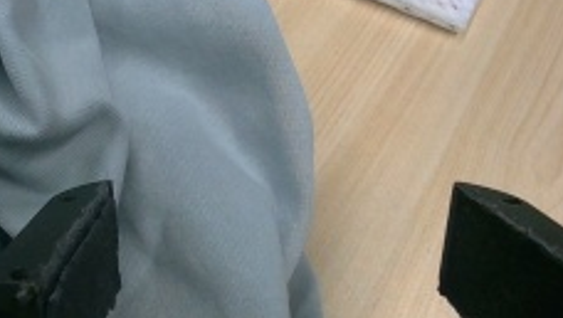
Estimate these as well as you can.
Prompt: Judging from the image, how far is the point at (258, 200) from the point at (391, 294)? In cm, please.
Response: Somewhere around 6 centimeters.

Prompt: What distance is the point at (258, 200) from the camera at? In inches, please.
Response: Depth: 5 inches.

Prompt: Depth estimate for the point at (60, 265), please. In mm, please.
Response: It's roughly 69 millimeters from the lens.

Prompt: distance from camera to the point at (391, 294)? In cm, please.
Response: Looks like 17 centimeters.

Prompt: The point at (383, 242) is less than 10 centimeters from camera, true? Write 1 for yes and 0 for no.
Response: 0

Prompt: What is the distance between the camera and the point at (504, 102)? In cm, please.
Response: 21 centimeters or so.

